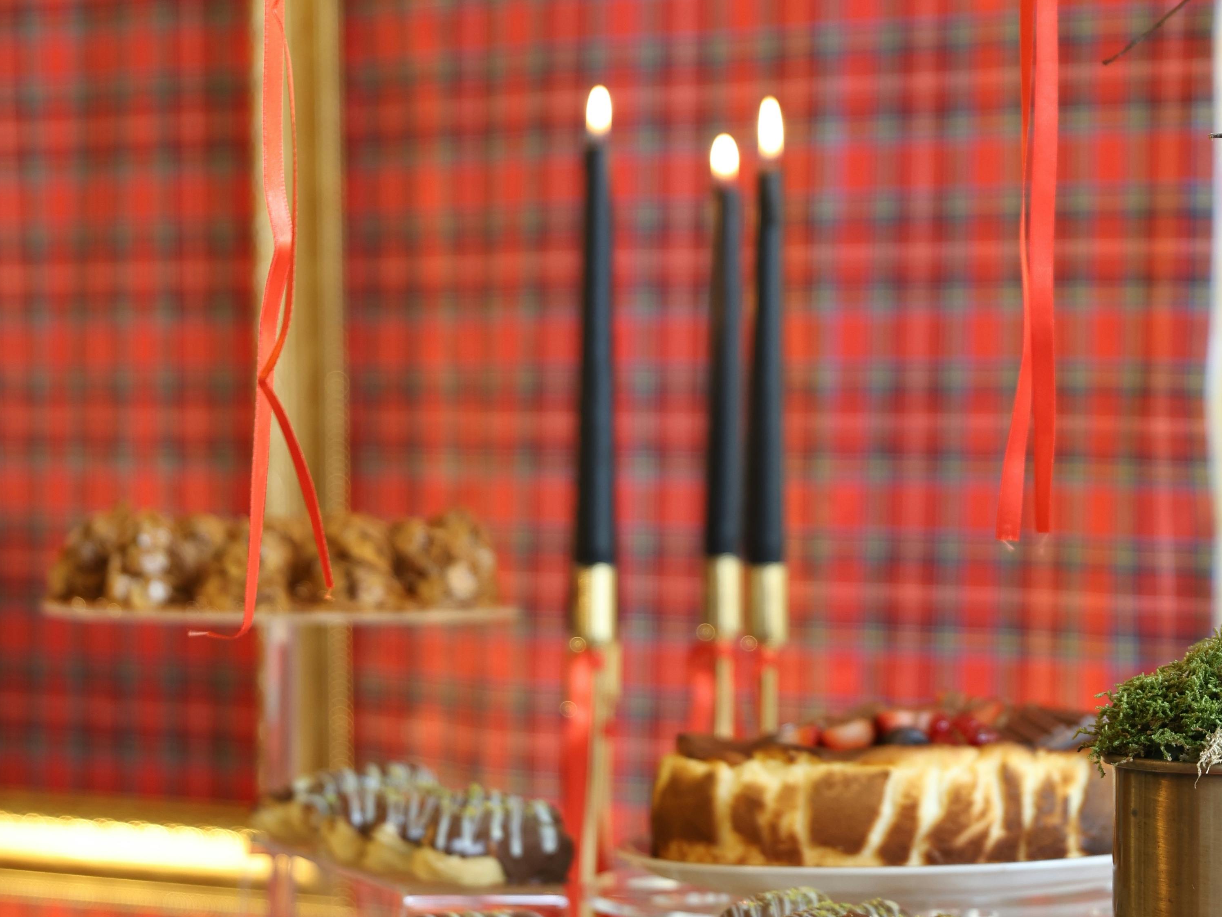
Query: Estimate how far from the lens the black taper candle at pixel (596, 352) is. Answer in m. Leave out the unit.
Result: 2.1
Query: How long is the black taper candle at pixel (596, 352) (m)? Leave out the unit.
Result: 0.3
